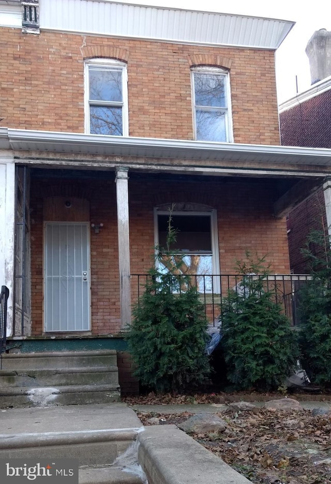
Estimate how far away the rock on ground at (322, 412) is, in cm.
507.0
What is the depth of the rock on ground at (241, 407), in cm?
520.7
